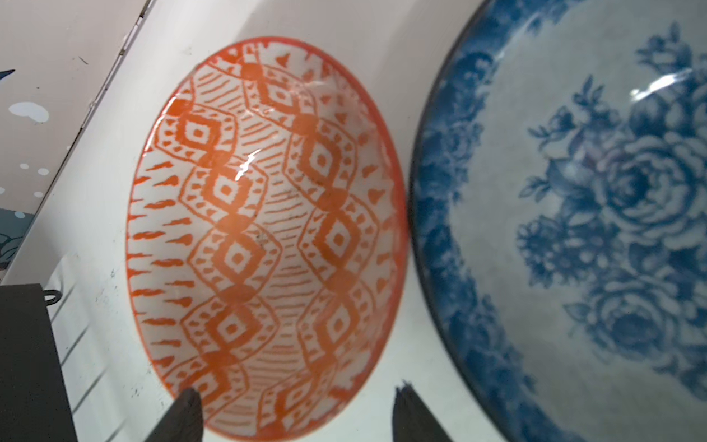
Operator: the camera and the spot at pixel [251, 176] less than 9 centimeters apart?
Robot: nope
Operator: Is the spot at pixel [353, 319] or the spot at pixel [112, 378] the nearer one?
Robot: Should be the spot at pixel [353, 319].
Operator: From the camera, how far is the spot at pixel [196, 278]?
Robot: Roughly 16.0 centimeters.
